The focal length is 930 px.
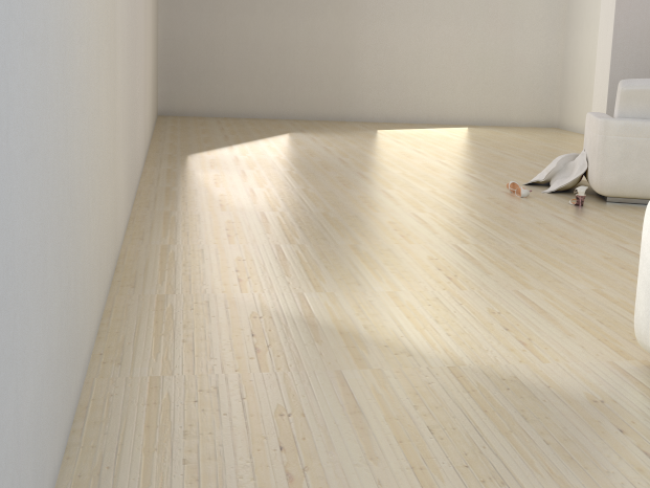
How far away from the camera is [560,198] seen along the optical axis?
6.35 meters

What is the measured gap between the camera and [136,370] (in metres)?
2.80

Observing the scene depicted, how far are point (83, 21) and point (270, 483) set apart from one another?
4.38ft

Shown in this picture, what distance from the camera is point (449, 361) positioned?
294 cm

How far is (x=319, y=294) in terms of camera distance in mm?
3683

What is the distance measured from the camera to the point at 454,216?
18.1 feet

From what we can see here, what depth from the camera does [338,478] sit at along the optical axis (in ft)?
7.01

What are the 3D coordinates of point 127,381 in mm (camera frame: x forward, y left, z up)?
(2709, 558, -390)

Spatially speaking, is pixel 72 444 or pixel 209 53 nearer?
pixel 72 444

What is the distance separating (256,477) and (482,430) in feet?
2.05

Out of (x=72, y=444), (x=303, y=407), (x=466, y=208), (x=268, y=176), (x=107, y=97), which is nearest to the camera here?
(x=72, y=444)

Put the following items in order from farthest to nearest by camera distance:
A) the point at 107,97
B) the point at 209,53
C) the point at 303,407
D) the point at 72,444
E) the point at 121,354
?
the point at 209,53
the point at 107,97
the point at 121,354
the point at 303,407
the point at 72,444

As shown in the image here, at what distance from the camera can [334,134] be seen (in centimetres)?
1033

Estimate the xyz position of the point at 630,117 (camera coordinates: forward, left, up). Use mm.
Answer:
(6145, -2076, 856)

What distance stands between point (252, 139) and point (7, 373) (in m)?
8.02

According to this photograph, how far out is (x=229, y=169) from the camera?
7.19m

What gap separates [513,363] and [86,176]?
1.42 m

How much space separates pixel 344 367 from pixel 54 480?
103 centimetres

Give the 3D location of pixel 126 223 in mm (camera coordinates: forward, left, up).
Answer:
(4787, 999, 105)

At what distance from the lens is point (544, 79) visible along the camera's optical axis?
1251 cm

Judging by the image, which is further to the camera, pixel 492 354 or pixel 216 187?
pixel 216 187

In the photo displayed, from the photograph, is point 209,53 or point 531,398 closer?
point 531,398

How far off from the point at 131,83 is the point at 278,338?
253 cm
